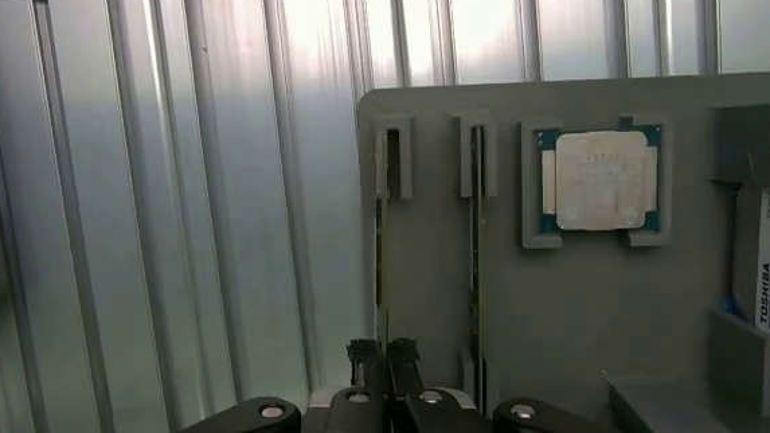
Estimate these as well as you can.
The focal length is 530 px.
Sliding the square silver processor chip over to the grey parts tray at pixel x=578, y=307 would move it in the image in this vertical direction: down.
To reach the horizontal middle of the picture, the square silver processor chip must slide left.
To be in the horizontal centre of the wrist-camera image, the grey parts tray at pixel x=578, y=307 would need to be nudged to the left.
